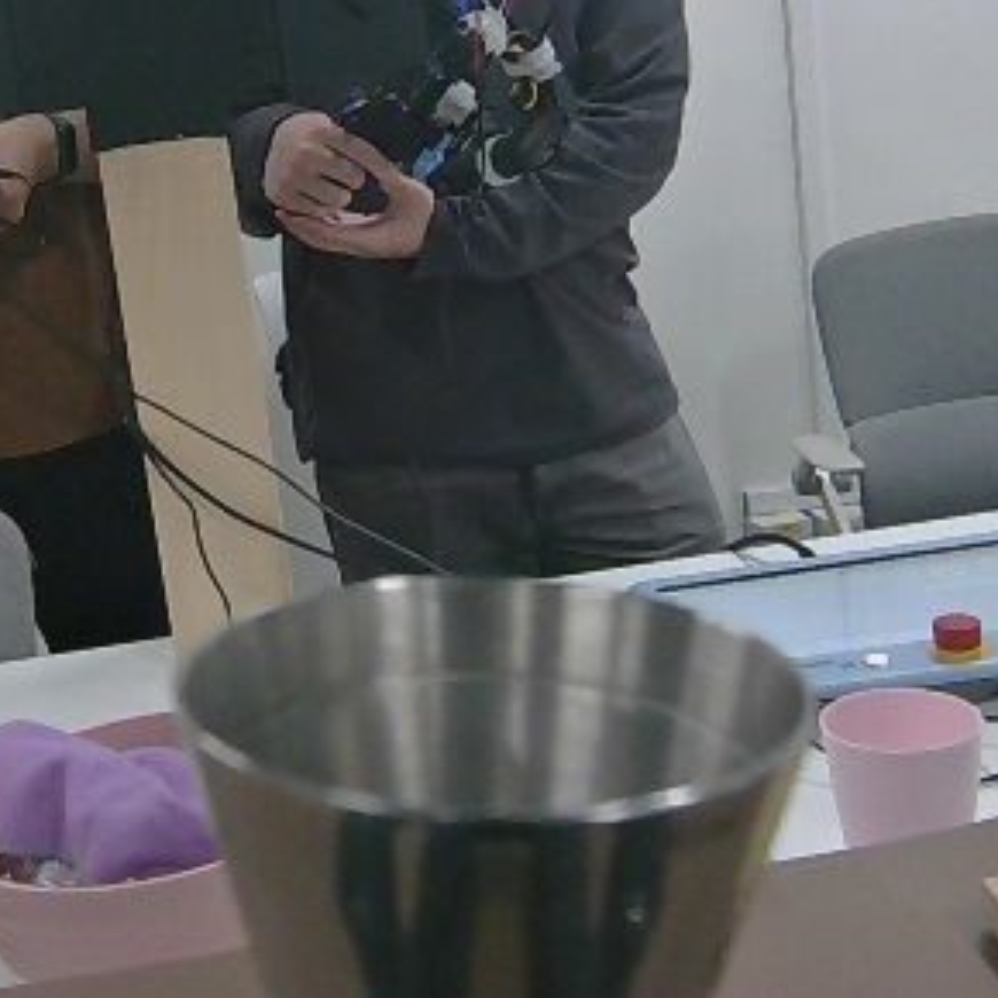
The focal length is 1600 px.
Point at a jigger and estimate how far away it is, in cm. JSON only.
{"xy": [435, 917], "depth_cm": 14.7}
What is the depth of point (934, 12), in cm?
252.3
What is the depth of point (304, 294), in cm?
158.1
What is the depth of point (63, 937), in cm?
68.6
